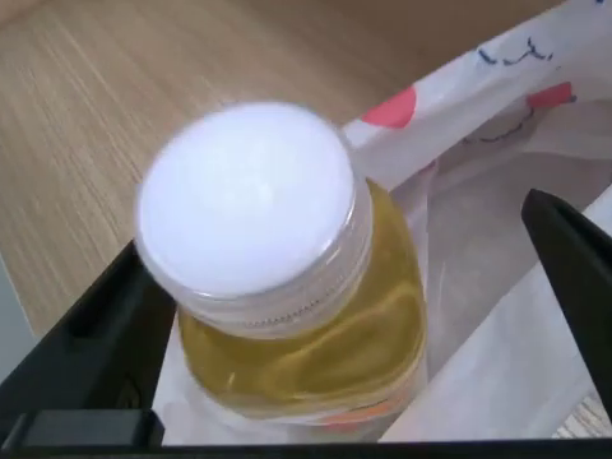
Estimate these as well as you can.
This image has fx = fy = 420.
Check which of pixel (552,160) and pixel (101,356) is farther from the camera. Use a full sentence.
Of pixel (552,160) and pixel (101,356), the camera is farther from pixel (552,160).
Estimate the real-world distance between pixel (457,21) and pixel (529,352). Use a full sentence.
The vector from pixel (457,21) to pixel (529,352) has a length of 29.0cm.
What's the distance from my viewpoint to pixel (557,353)? Use a full sentence.
The z-distance from the camera to pixel (557,353) is 11.2cm.
Tell me which of pixel (457,21) and pixel (529,352) sits nearer to the lens. Use a full sentence.
Depth-wise, of pixel (457,21) and pixel (529,352), the nearer is pixel (529,352).
